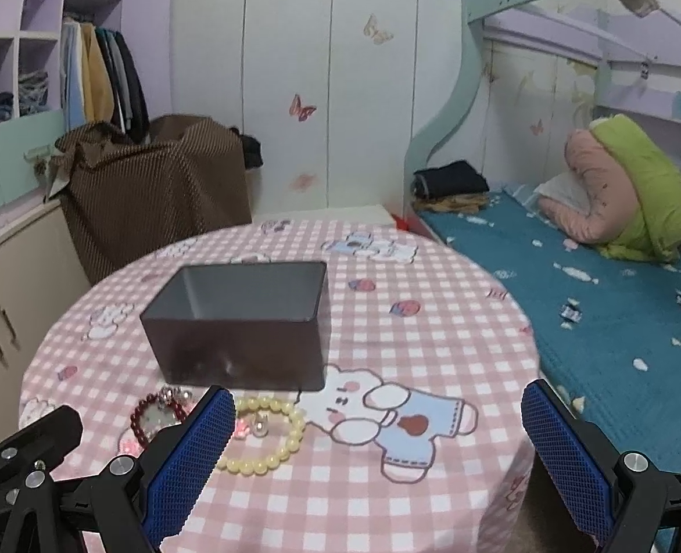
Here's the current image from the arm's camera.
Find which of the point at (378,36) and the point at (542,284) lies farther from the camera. The point at (378,36)
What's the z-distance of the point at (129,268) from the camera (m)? 0.50 m
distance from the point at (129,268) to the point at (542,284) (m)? 1.05 m
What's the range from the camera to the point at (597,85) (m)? 1.48 m
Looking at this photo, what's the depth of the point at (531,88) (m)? 1.52 m
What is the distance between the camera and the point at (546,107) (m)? 1.57 m
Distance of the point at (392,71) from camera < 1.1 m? No
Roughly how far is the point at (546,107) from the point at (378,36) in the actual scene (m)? 0.98 m
